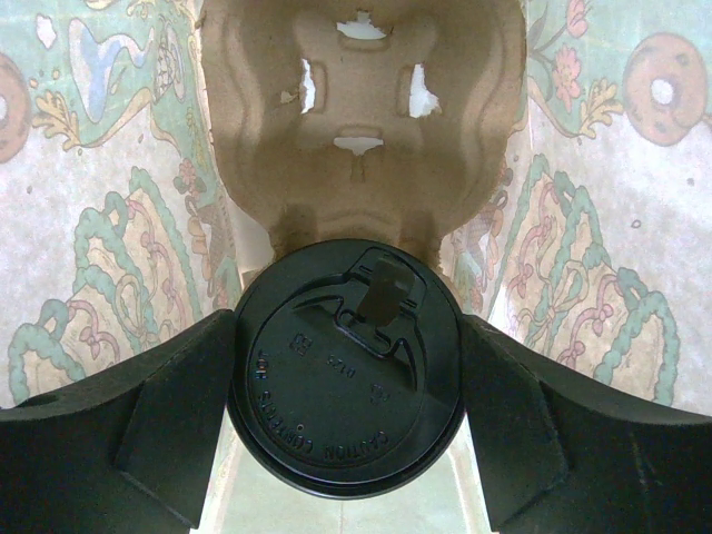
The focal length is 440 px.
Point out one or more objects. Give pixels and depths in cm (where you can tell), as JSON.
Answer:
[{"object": "open patterned paper bag", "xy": [101, 223]}, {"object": "brown pulp cup carrier", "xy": [362, 100]}, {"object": "round black lid", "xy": [346, 368], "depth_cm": 13.8}]

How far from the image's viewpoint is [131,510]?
78mm

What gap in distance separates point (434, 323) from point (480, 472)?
0.04 m

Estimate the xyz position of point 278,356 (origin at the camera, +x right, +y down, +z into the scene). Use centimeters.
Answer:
(-2.4, 2.9, 13.8)

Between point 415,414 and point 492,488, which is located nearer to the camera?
point 492,488

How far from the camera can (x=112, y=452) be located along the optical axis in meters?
0.07

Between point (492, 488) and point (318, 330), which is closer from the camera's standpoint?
point (492, 488)

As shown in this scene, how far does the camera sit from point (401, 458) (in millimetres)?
132

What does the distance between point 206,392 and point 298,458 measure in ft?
0.13

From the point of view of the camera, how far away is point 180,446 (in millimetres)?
99

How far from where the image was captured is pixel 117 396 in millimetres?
74

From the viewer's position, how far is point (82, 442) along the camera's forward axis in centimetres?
6.3

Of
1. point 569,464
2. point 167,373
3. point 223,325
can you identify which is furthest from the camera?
point 223,325

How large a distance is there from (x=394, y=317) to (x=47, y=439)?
0.326 ft

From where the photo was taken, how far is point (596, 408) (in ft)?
0.22

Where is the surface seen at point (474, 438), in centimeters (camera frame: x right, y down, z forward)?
(3.4, 5.0, 12.5)

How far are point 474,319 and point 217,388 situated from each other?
78 mm

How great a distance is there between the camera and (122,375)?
8.8cm
